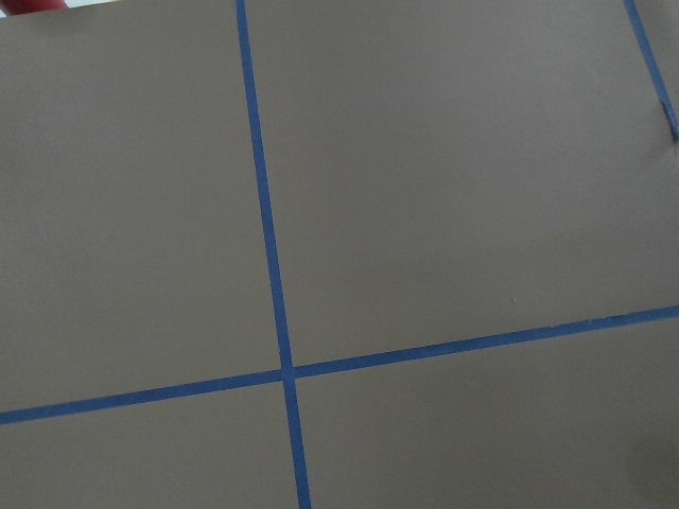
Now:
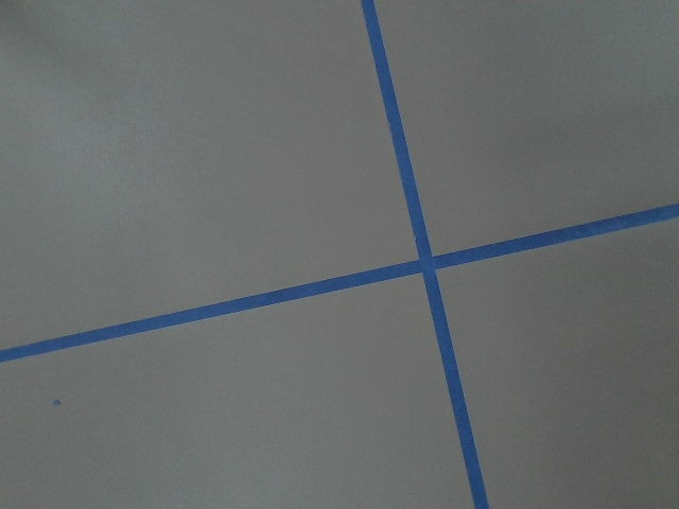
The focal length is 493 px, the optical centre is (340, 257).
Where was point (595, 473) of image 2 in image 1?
out of view
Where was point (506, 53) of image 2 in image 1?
[365, 202]
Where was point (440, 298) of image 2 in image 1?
[297, 405]
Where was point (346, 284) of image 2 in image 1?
[214, 388]
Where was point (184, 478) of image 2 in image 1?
out of view
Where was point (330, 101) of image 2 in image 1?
[218, 224]
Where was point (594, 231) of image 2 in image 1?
[427, 354]
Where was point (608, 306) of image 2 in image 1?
[435, 420]
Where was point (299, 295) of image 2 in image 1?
[170, 395]
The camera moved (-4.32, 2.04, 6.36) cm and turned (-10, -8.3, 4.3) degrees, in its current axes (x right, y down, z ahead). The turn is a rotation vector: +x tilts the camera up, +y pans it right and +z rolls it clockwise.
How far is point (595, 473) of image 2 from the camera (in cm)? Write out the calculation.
In image 1: out of view, so can't triangulate
Depth by eye ≈ 34.8 cm
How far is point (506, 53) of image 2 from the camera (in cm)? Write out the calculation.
In image 1: (365, 202)
Lens distortion: small
Corrected for the turn = (365, 202) rotated by (10, 8.3, -4.3) degrees = (432, 106)
Disparity in x = 432 − 506 = -74 px
Pixels from centre = 432 − 340 = 92 px
Depth = (focal length × move right − pixels from centre × move ahead) / disparity = (493 × (-4.32) − 92 × 6.36) / (-74) = (-2129.76 − 585.12) / (-74) = -2714.88 / (-74) = 36.7 cm
